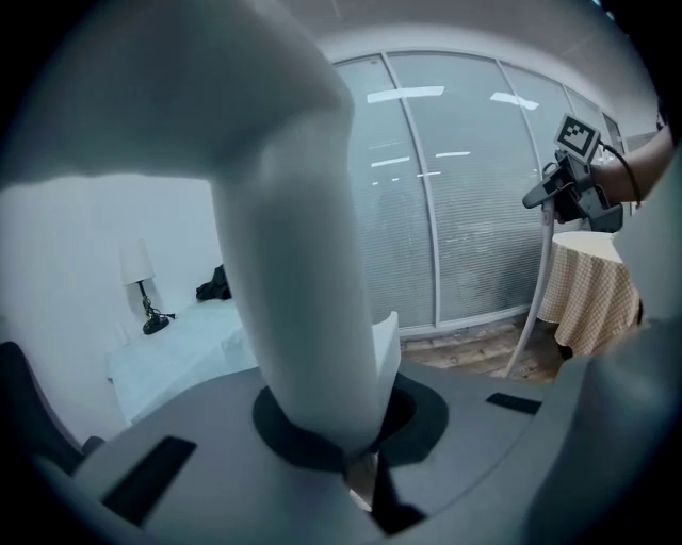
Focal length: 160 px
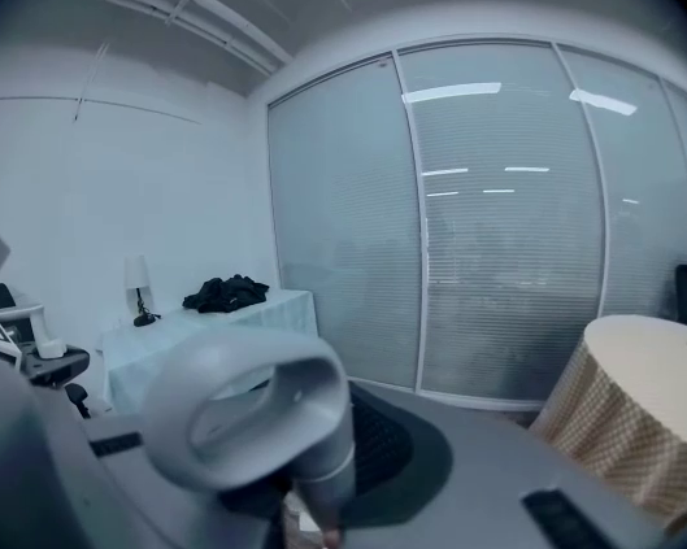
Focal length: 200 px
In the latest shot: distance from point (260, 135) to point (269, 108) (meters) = 0.263
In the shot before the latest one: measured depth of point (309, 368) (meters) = 0.048
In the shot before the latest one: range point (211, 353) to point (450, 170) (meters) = 1.459
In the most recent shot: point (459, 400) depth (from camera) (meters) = 1.059
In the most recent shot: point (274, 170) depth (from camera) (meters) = 1.394
